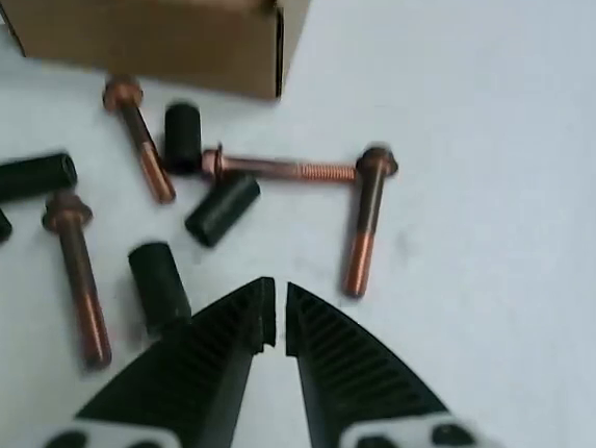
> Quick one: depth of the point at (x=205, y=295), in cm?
19.1
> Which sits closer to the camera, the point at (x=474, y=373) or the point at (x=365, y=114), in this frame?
point at (x=474, y=373)
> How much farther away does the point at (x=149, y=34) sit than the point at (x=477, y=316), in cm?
3.1
